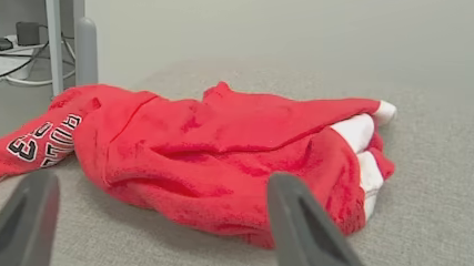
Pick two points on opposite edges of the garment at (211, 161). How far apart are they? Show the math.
True size: about 25.5 cm
Edge pixels: (0, 139), (387, 180)
Size in the image = sqrt((387 - 0)^2 + (180 - 139)^2) = 389 px
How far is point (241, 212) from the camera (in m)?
0.266
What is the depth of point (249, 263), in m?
0.286
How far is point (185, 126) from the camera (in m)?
0.325
